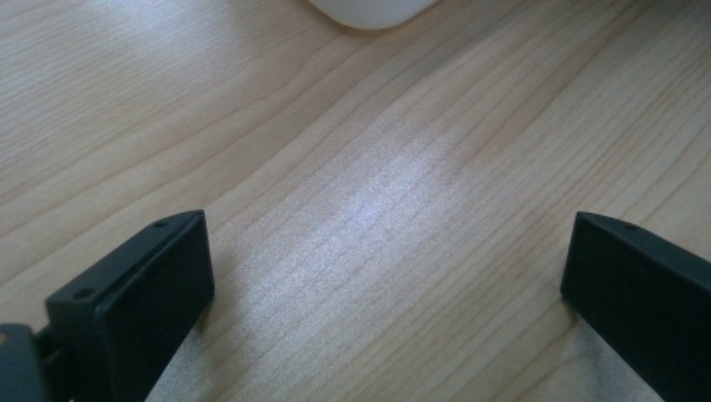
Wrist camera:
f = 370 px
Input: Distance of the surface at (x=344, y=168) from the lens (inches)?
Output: Roughly 4.5 inches.
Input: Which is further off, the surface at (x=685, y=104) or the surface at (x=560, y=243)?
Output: The surface at (x=685, y=104).
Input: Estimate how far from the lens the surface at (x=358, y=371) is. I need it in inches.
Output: Roughly 3.5 inches.
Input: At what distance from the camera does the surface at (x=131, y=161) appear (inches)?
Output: Roughly 4.6 inches.
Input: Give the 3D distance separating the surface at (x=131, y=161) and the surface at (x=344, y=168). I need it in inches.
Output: Roughly 2.7 inches.
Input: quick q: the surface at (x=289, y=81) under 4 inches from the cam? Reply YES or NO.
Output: NO.
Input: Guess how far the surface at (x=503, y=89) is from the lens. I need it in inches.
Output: Roughly 5.1 inches.
